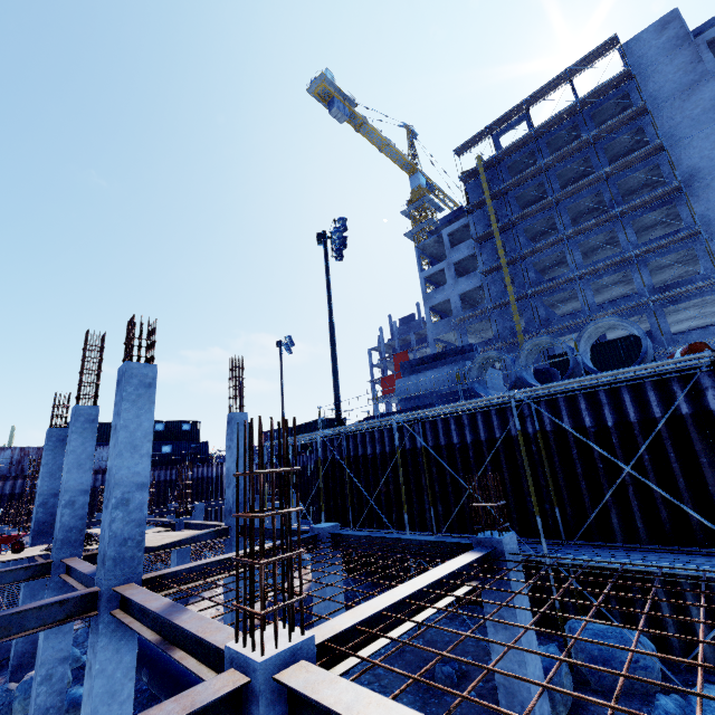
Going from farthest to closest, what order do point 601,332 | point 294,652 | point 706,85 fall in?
point 706,85 → point 601,332 → point 294,652

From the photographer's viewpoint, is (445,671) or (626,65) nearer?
(445,671)

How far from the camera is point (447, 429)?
12625 mm

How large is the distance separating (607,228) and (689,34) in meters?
16.2

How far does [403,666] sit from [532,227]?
128 ft

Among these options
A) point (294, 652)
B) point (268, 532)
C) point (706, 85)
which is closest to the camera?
point (294, 652)

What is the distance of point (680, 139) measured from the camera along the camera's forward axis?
28375 mm

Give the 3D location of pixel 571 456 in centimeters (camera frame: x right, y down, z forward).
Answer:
(588, 272, 983)

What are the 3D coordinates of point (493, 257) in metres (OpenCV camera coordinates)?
(14.42, -10.62, 37.97)

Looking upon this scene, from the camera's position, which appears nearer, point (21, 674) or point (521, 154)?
point (21, 674)

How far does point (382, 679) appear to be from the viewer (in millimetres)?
8680

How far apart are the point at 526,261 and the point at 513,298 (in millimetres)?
5013

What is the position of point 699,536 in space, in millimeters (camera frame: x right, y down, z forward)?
(7539, 3948, 7871)

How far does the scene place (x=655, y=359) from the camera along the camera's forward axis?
989 inches

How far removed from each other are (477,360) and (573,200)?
27.7 m

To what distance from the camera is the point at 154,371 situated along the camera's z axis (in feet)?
25.3

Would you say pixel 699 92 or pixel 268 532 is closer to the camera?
pixel 268 532

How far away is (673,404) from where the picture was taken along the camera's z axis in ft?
28.2

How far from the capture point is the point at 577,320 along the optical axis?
3000cm

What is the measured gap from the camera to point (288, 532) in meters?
3.76

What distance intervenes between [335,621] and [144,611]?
3481 mm

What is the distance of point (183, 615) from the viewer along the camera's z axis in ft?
15.3

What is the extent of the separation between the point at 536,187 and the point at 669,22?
14.8 m
